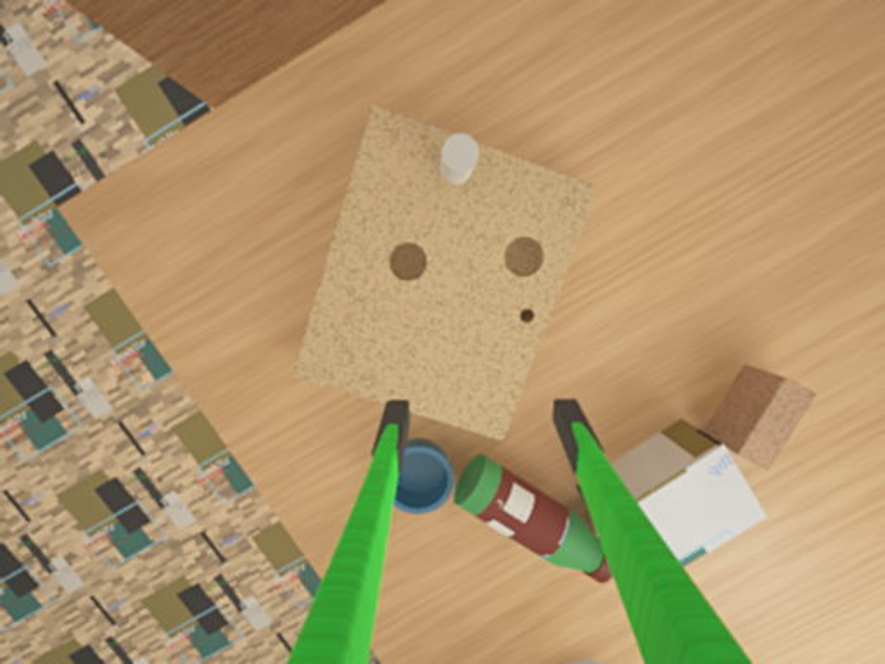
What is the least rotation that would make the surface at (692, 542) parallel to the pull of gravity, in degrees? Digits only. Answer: 90
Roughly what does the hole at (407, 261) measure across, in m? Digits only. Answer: 0.026
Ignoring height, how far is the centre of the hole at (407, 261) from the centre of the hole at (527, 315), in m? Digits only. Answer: 0.090
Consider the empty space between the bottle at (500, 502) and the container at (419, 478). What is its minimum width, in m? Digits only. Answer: 0.006
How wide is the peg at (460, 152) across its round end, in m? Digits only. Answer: 0.021
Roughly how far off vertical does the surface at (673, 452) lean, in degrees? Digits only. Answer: 0
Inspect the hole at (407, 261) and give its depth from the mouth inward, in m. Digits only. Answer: 0.019
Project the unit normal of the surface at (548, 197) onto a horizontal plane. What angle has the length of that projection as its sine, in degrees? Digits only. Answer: 0
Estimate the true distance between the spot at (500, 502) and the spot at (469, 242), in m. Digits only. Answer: 0.186
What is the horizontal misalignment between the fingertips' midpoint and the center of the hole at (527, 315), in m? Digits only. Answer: 0.053
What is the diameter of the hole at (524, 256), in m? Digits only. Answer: 0.027
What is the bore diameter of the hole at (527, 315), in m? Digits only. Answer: 0.010
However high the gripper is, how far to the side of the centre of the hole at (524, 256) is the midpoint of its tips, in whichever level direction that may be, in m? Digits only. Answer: 0.078
